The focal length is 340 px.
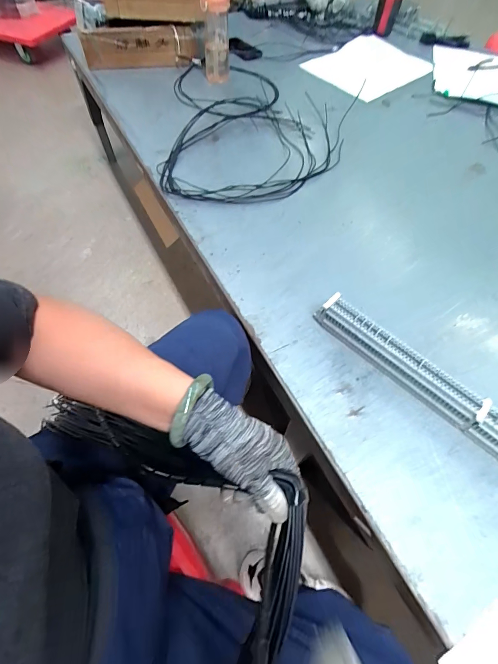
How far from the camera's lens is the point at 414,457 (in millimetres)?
499

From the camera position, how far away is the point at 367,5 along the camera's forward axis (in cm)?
158.9

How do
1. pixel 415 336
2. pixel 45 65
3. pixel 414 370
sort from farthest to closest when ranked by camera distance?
pixel 45 65, pixel 415 336, pixel 414 370

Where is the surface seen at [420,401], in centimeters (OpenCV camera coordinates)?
(26.5, 10.6, 53.5)

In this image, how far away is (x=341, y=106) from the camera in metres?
0.984

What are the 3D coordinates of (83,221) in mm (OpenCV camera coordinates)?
(-671, -451, 1392)

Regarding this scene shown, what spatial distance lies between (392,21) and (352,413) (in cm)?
176.6

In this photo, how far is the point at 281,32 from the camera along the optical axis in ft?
4.404

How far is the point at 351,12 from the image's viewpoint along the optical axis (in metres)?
1.477

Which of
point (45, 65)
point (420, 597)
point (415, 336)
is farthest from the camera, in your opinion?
point (45, 65)

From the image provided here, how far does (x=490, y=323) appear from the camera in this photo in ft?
2.046

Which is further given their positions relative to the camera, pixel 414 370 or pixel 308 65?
pixel 308 65

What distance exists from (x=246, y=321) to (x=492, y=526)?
1.446 ft

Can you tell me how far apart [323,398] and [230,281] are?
267 millimetres

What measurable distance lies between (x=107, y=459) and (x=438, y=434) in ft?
1.497

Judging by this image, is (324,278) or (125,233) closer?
(324,278)

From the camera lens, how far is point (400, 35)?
54.96 inches

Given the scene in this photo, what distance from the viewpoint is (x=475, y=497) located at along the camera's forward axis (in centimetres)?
47.2

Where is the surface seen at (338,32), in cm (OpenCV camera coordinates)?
(39.3, -131.6, 142.2)

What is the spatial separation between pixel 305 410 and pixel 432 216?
58.5 centimetres

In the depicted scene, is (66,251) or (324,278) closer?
(324,278)

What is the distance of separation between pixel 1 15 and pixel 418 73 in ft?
6.515

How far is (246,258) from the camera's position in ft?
2.188
